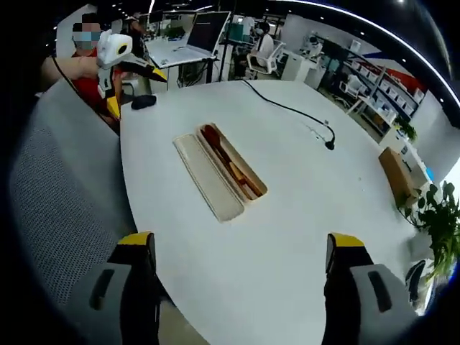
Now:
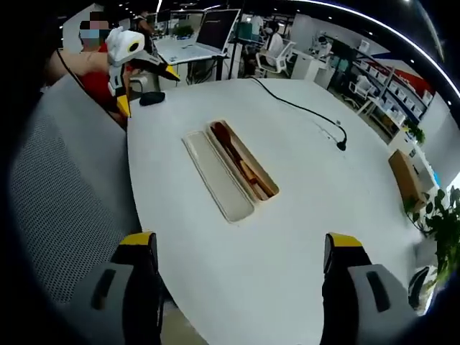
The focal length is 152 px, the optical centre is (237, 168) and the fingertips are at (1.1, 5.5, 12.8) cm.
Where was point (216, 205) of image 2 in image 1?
[208, 205]
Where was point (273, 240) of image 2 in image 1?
[264, 238]
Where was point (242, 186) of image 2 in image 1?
[232, 187]
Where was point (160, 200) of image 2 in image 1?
[154, 201]
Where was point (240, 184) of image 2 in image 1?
[230, 185]
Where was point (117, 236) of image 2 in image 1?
[112, 239]
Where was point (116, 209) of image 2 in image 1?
[111, 212]
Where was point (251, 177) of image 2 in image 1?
[241, 177]
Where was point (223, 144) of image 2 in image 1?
[213, 146]
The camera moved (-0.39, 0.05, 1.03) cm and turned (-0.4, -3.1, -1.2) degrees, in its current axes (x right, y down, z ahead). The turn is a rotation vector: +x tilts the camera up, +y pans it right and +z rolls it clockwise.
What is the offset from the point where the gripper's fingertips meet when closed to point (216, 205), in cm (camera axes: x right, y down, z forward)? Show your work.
Same point in image 1: (208, 205)
Lens distortion: small
Corrected for the turn = (208, 205) rotated by (0.4, 3.1, 1.2) degrees = (216, 203)
Disparity in y = 203 - 205 = -2 px, too small to triangulate
Depth ≈ 26.9 cm
Right of the camera ≈ -3.7 cm
Down from the camera ≈ 6.7 cm
Offset = (right, down, depth) - fingertips = (-3.7, 6.7, 26.9) - (1.1, 5.5, 12.8) = (-4.8, 1.2, 14.1) cm
Between the fingers? no
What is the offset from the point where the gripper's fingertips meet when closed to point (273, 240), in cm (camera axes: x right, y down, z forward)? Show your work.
Same point in image 1: (264, 238)
Lens distortion: small
Corrected for the turn = (264, 238) rotated by (0.4, 3.1, 1.2) degrees = (271, 238)
Disparity in x = 271 - 273 = -2 px, too small to triangulate
Depth ≈ 24.1 cm
Right of the camera ≈ 6.3 cm
Down from the camera ≈ 12.6 cm
Offset = (right, down, depth) - fingertips = (6.3, 12.6, 24.1) - (1.1, 5.5, 12.8) = (5.2, 7.1, 11.3) cm
Between the fingers? no
